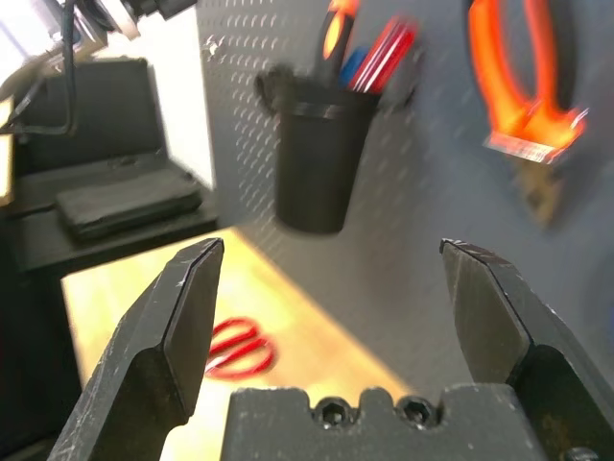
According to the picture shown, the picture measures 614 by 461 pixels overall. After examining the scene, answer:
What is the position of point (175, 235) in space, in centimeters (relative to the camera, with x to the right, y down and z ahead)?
(-32.1, 1.3, 95.4)

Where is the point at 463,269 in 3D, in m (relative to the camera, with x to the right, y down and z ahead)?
(0.047, 0.011, 0.111)

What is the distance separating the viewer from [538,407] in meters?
0.08

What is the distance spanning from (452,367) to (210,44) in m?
0.58

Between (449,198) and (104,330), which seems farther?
(104,330)

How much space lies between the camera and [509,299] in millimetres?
88

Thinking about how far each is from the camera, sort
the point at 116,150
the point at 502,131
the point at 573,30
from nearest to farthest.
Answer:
the point at 573,30 < the point at 502,131 < the point at 116,150

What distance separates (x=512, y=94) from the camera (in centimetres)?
22.0

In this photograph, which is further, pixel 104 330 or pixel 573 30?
pixel 104 330

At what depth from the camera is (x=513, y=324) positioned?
82mm

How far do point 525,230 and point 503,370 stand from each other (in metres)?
0.20

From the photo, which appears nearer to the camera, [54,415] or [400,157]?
[400,157]

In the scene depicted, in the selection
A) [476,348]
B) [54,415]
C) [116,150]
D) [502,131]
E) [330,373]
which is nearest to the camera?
[476,348]

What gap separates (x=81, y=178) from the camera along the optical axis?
1.22 meters

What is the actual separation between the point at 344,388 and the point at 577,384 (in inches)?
14.56

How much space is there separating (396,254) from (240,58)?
1.204 feet

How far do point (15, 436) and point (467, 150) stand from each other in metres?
1.16

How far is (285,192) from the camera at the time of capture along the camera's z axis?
1.005ft

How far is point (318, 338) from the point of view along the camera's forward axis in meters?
0.48

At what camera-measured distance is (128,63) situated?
1.25m

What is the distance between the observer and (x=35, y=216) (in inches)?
39.52

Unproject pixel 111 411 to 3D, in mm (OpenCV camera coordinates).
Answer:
(-34, 32, 67)

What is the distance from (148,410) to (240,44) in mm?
544
